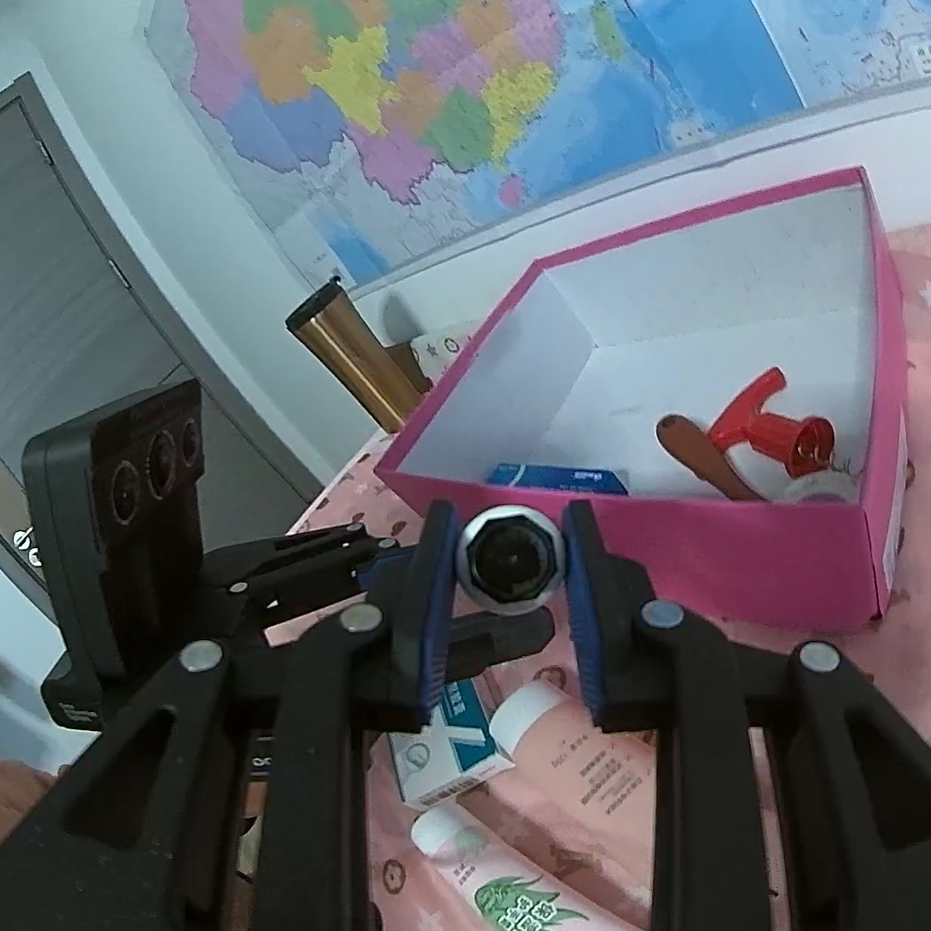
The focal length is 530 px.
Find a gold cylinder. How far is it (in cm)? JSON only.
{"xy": [330, 326], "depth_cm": 55.4}
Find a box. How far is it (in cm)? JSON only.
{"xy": [454, 752], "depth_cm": 22.0}
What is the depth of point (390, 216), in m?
0.567
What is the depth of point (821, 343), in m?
0.310
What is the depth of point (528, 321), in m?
0.432
